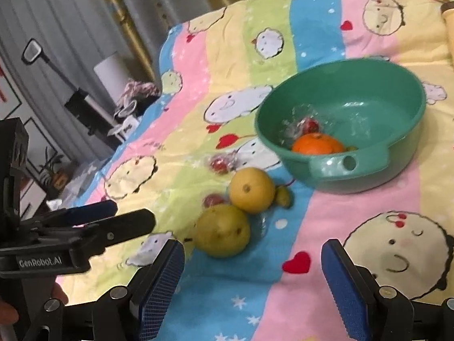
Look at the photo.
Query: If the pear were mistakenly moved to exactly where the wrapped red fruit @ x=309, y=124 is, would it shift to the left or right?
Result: Right.
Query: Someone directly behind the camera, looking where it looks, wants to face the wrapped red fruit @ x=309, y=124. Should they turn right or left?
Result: Right.
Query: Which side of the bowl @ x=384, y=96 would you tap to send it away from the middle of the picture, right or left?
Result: Left.
